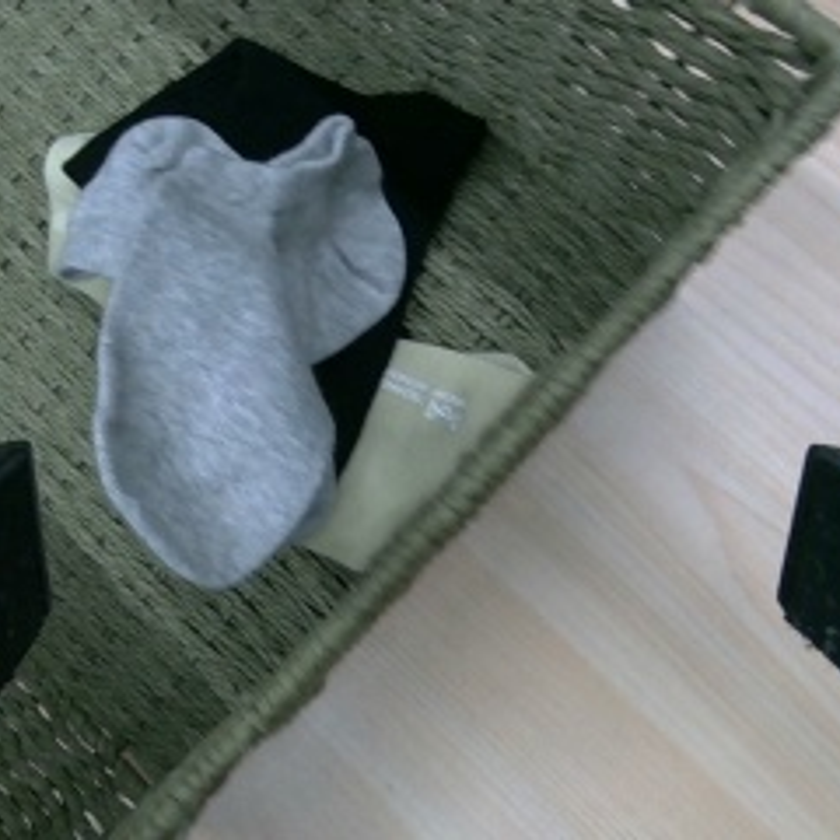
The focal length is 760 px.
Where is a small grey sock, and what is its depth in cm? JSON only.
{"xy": [246, 250], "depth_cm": 20.8}
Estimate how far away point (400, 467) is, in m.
0.239
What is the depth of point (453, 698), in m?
0.255
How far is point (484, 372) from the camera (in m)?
0.245
